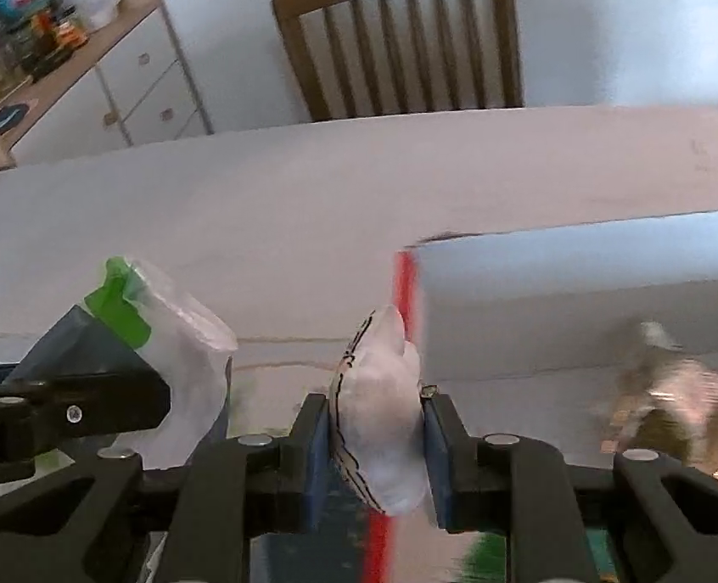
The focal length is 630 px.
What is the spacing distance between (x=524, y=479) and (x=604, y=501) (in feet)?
0.046

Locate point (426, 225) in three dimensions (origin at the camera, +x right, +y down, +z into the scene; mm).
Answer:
(54, -53, 508)

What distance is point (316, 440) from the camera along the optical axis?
11.2 centimetres

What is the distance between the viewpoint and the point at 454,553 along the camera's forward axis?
30.2cm

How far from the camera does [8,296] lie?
58.5 cm

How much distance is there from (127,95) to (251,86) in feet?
1.098

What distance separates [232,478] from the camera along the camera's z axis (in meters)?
0.084

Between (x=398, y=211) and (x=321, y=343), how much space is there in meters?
0.146

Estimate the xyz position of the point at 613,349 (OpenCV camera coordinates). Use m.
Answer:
(0.151, 0.035, 0.356)

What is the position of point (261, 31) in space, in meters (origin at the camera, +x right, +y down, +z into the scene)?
(-0.215, -0.563, 1.292)

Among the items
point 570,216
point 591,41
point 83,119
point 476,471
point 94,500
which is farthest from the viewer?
point 591,41

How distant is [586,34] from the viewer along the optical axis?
1174 millimetres

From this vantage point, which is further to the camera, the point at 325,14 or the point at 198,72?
the point at 198,72

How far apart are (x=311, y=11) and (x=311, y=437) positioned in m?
1.136

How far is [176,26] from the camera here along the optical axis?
1.304 meters

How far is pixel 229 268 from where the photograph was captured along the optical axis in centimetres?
52.9

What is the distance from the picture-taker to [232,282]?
20.30 inches

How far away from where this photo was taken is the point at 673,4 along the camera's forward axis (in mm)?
1084

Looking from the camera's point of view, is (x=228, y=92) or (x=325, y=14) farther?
(x=228, y=92)

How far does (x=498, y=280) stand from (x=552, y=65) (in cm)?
107.7

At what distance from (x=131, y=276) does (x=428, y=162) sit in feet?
1.375

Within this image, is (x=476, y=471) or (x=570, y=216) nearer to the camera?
(x=476, y=471)

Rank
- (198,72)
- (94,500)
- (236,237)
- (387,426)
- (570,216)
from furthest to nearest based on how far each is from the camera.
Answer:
(198,72) > (236,237) > (570,216) > (387,426) > (94,500)
